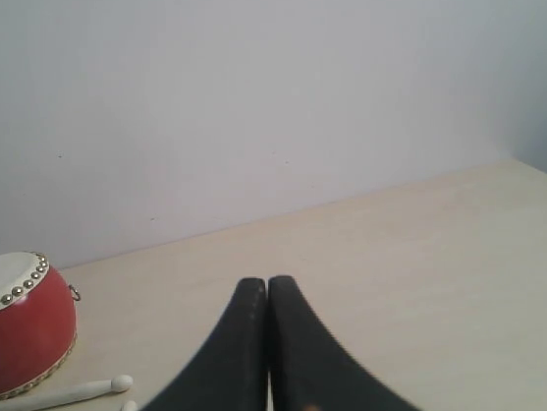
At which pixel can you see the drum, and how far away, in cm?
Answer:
<8, 339>, 45 cm
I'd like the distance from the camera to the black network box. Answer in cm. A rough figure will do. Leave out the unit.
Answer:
No black network box in this image.
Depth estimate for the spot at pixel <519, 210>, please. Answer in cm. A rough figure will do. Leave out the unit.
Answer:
59
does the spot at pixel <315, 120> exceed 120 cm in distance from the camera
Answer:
No.
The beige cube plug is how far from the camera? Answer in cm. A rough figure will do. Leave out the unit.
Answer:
No beige cube plug in view.
